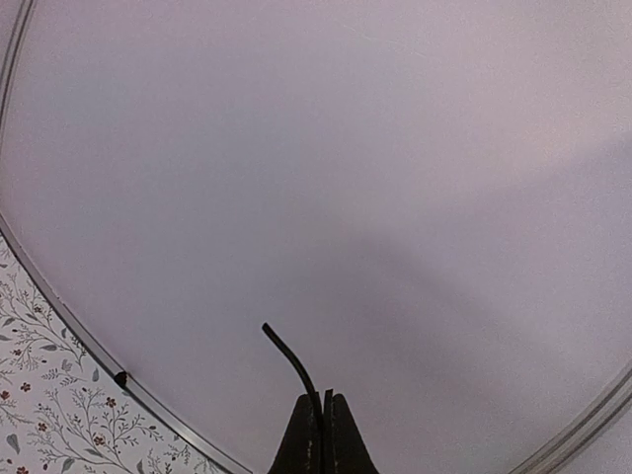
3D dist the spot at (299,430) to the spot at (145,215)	41 cm
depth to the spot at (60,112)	44 cm
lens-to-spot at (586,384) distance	27 cm
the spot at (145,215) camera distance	41 cm
